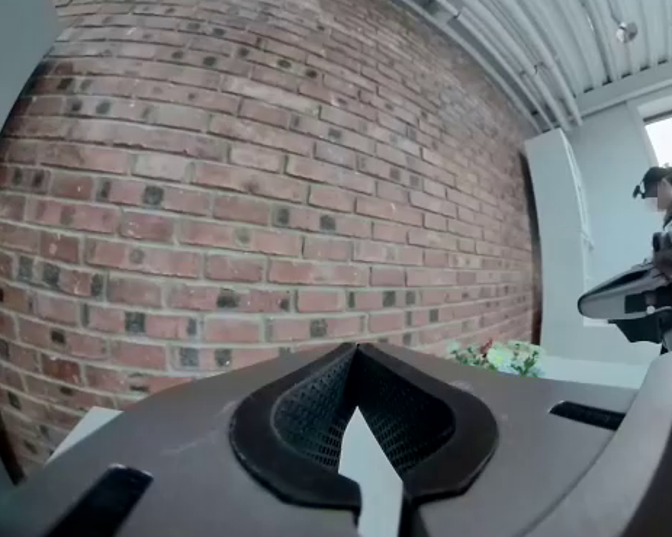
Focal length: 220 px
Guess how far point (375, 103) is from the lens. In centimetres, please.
It's about 54.5 centimetres away.

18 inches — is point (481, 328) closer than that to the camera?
nope

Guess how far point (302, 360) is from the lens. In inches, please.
About 3.6 inches from the camera.

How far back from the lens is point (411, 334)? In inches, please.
It's 23.5 inches away.

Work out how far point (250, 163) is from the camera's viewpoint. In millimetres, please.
Approximately 410 millimetres.

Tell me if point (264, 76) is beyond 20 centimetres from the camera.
yep

